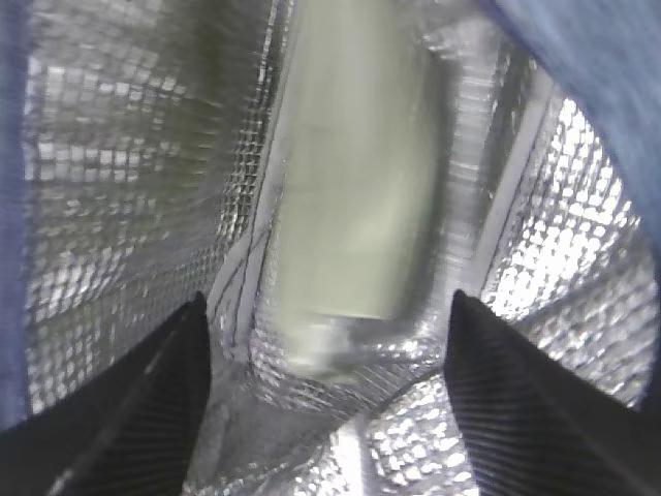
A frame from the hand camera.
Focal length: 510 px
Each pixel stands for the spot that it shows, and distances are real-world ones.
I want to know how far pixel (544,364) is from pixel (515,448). 0.015 meters
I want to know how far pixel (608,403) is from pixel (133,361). 0.078 meters
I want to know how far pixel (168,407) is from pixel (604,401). 0.073 meters
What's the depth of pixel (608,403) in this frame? 0.077 meters
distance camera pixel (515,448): 0.084 meters
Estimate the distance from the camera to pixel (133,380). 0.083 meters
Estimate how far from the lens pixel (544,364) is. 0.089 meters
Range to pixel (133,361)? 0.090 meters
